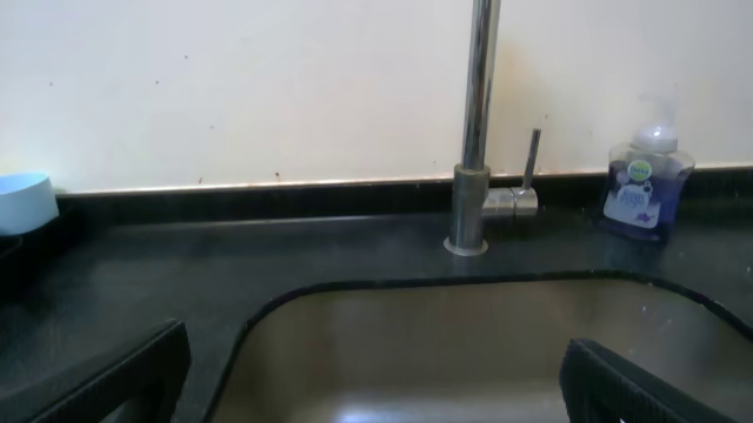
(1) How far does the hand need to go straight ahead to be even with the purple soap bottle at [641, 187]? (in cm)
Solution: Roughly 29.9 centimeters.
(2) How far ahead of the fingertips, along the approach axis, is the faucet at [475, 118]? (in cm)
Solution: Roughly 28.6 centimeters.
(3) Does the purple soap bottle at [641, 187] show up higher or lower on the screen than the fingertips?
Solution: The purple soap bottle at [641, 187] is higher in the photo.
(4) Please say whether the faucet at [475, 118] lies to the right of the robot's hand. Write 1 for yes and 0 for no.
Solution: 1
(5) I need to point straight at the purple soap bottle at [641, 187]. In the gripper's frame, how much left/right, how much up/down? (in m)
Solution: It's 0.274 meters to the right and 0.090 meters down.
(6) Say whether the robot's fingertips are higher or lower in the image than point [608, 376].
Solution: In the image, the robot's fingertips appear higher than point [608, 376].
